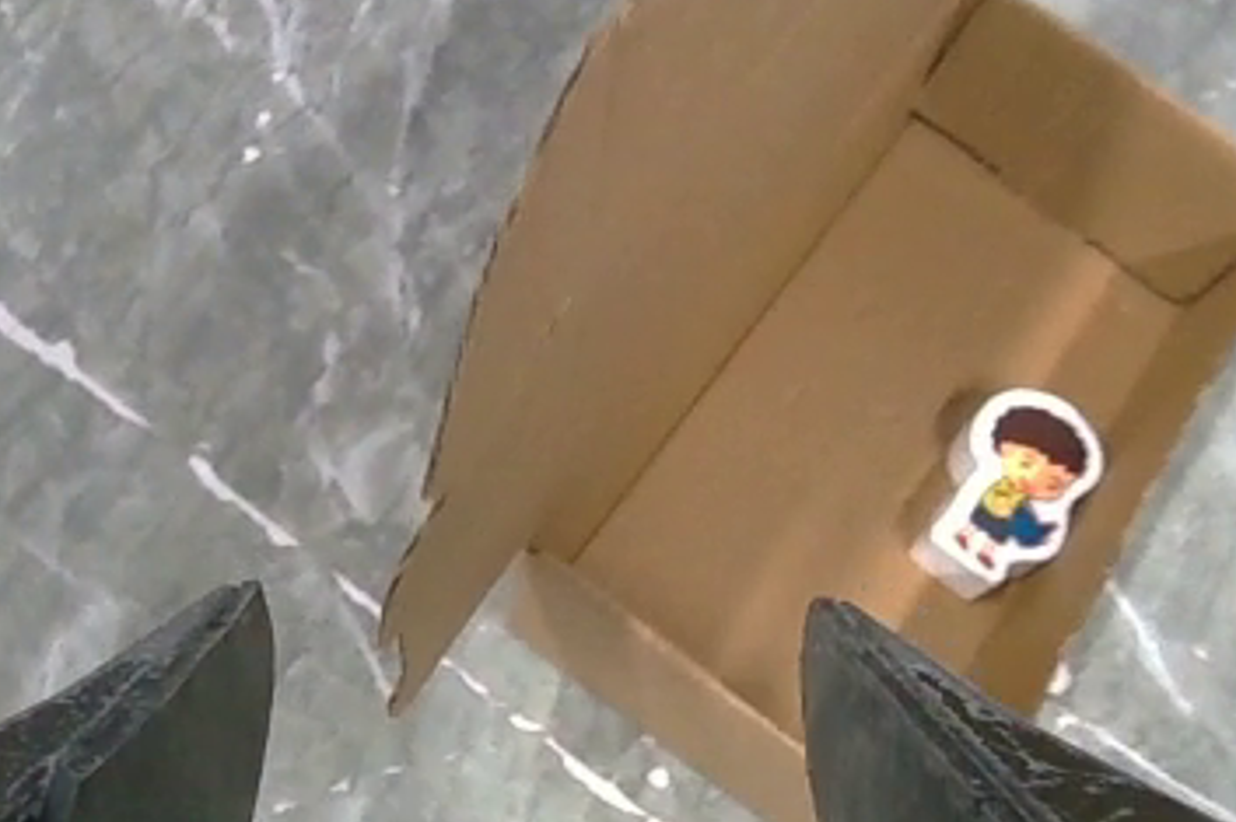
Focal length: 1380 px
- the small cartoon sticker @ x=1031, y=459 major axis length (cm): 5.0
- grip width for the small cartoon sticker @ x=1031, y=459 (cm): 2.8
- depth reading for the small cartoon sticker @ x=1031, y=459 (cm): 31.3
